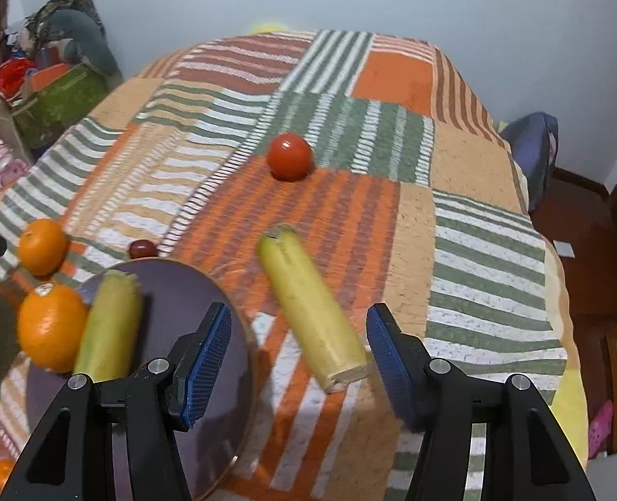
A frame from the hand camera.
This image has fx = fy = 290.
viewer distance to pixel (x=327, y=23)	90 centimetres
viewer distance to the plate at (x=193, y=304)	19 centimetres
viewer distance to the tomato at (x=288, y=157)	28 centimetres
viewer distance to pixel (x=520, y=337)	18 centimetres
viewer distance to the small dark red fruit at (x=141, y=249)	21 centimetres
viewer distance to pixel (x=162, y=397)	6 centimetres
